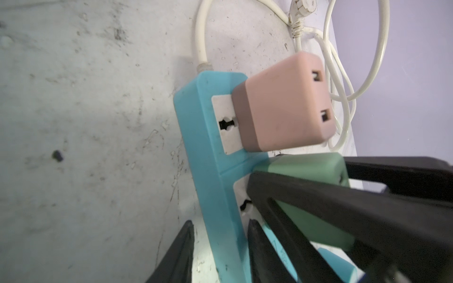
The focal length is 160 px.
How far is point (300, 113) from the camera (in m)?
0.072
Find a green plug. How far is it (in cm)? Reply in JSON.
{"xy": [306, 171], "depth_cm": 8.2}
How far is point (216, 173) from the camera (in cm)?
9.1
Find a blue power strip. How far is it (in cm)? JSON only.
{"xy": [208, 171], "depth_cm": 9.6}
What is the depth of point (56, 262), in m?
0.068
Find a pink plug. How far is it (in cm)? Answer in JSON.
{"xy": [282, 102], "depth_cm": 7.6}
